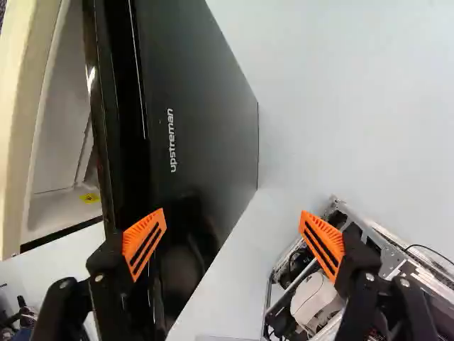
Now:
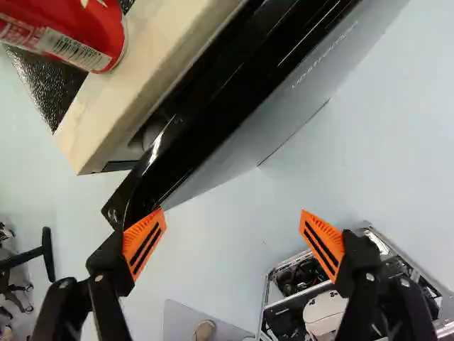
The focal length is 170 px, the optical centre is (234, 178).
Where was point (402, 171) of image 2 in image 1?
[346, 138]
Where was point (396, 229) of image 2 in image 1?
[366, 191]
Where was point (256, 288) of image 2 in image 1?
hidden
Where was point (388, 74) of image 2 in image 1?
[296, 62]
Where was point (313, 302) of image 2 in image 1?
[295, 292]
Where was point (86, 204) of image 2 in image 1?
hidden
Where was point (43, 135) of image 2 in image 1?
hidden
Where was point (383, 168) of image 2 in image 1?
[328, 142]
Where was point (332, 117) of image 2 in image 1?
[266, 116]
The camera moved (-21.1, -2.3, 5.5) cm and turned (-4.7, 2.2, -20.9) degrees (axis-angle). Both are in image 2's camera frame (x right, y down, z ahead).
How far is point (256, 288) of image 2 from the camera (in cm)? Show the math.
Same point in image 1: hidden, so can't triangulate
Estimated depth ≈ 101.2 cm
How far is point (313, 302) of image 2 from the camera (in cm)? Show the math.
Same point in image 1: (295, 292)
Lens distortion: small
With the camera's turn undone = (295, 292) rotated by (4.7, -2.2, 20.9) degrees = (246, 284)
Shift in x = 246 - 313 = -67 px
Pixels from centre = 246 - 234 = 12 px
Depth = (focal length × move right - pixels from centre × move ahead) / shift = (170 × (-21.1) - 12 × 5.5) / (-67) = (-3587 - 66) / (-67) = -3653 / (-67) = 54.5 cm
